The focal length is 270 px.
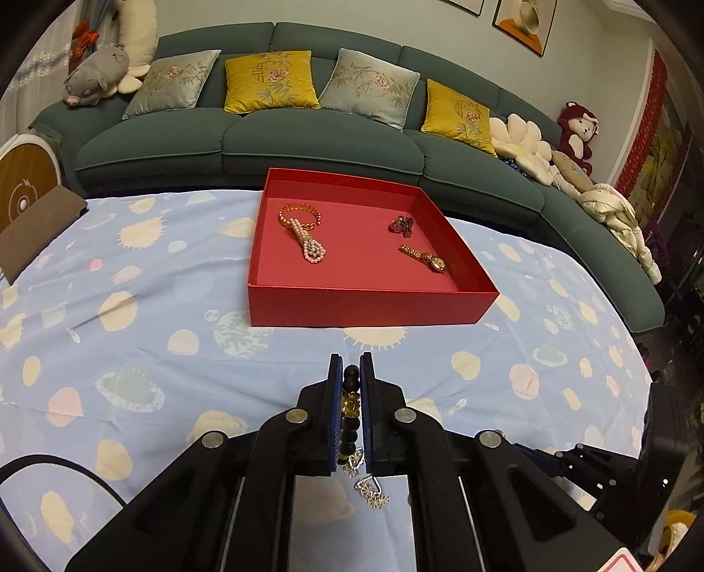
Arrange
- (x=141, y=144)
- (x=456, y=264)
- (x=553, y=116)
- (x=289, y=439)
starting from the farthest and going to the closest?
(x=553, y=116) → (x=141, y=144) → (x=456, y=264) → (x=289, y=439)

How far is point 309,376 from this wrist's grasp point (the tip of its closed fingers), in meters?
0.085

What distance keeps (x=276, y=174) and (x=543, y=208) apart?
4.150 feet

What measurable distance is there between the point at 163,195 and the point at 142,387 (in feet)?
1.019

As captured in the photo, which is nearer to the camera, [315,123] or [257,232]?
[257,232]

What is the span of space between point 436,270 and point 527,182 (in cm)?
111.8

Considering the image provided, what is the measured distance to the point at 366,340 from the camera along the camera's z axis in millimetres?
240

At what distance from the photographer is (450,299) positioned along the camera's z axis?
0.791ft

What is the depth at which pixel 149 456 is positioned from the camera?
4.82 inches

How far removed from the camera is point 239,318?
0.226m

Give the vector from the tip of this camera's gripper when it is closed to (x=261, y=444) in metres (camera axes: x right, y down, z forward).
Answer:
(-0.024, 0.005, -0.068)

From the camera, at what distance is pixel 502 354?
262 mm

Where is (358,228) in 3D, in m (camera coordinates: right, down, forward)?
(0.007, -0.092, 0.366)

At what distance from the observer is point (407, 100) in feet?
3.402

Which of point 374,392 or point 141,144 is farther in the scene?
point 141,144

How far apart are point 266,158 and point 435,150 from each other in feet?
2.067

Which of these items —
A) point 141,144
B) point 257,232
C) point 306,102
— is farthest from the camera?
point 306,102

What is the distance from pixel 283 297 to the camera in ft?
0.657

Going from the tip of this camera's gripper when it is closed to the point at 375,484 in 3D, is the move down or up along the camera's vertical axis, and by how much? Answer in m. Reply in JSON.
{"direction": "down", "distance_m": 0.095}

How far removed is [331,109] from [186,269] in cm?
114.1

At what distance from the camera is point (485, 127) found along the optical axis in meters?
1.121

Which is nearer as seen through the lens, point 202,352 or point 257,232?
point 202,352

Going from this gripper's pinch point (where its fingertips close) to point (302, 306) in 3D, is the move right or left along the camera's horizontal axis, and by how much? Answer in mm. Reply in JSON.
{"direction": "left", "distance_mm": 40}

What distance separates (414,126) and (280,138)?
0.751 meters

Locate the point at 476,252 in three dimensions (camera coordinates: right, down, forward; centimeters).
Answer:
(19.4, -6.8, 39.8)

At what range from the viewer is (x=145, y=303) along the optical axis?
20.5 centimetres

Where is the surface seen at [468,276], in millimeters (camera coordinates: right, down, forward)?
(135, -23, 301)
